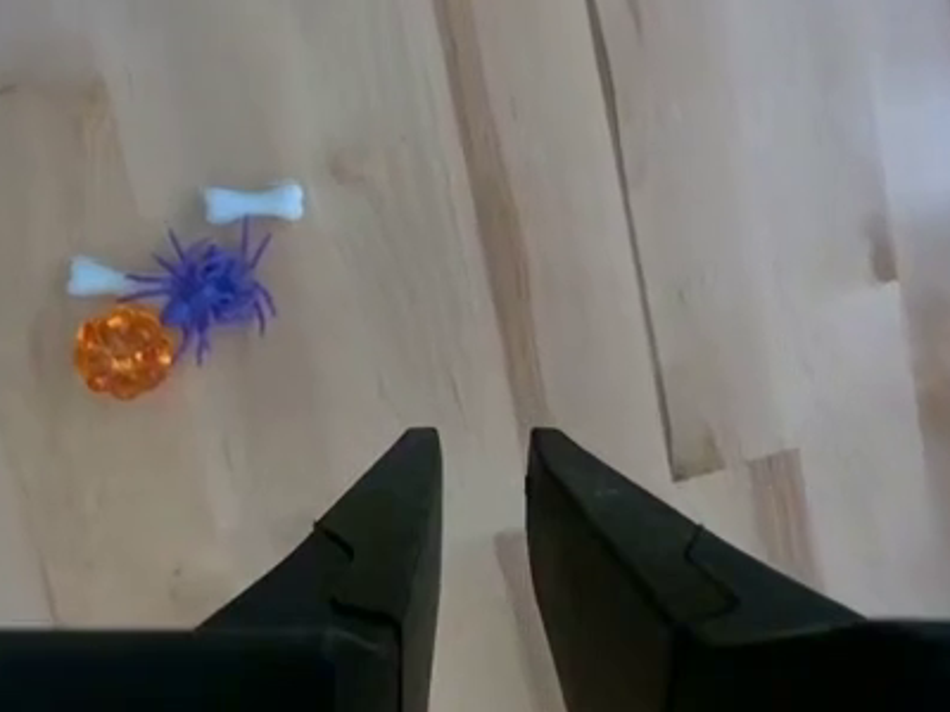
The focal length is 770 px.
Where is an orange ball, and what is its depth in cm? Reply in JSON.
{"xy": [127, 347], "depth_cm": 18.9}
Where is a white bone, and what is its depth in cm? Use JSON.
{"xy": [279, 202], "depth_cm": 20.0}
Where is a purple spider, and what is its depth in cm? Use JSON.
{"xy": [210, 288], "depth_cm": 19.4}
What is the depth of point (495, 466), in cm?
21.9
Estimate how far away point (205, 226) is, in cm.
19.9
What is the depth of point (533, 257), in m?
0.22
